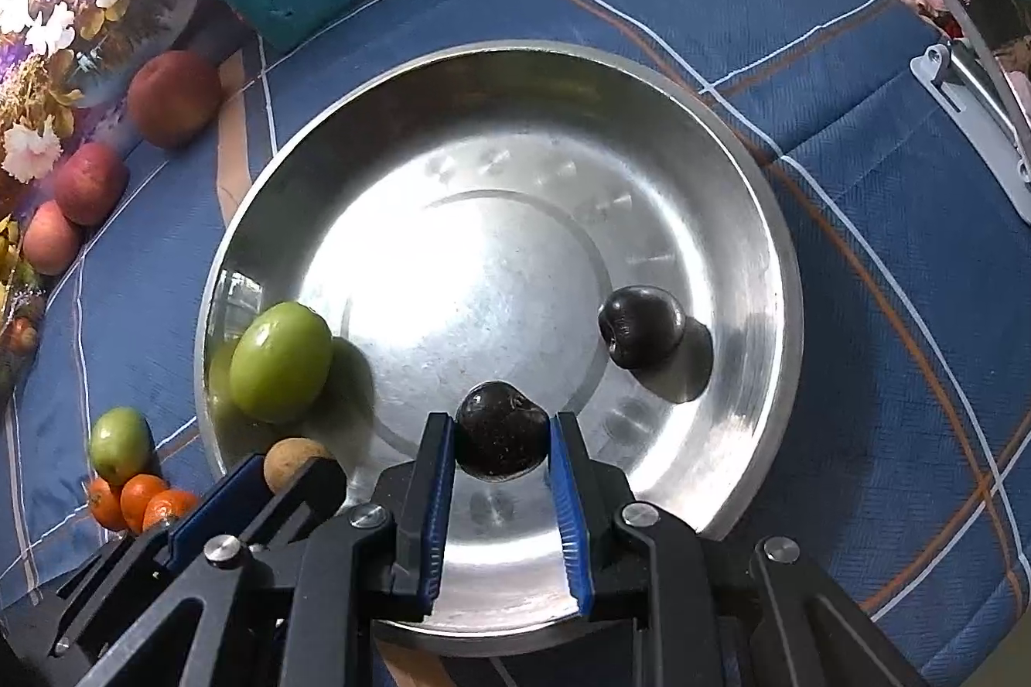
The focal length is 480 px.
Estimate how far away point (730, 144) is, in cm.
14.0
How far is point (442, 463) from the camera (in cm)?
9.9
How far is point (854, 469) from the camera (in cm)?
12.2
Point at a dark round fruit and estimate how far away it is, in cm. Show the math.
Location: (500, 429)
Edge pixels: (502, 381), (502, 479)
Span in pixels = 479 - 381 = 98 px
Actual span ≈ 2.6 cm
Depth = focal length · actual span / span in pixels = 480 · 2.6 / 98 = 12.7 cm
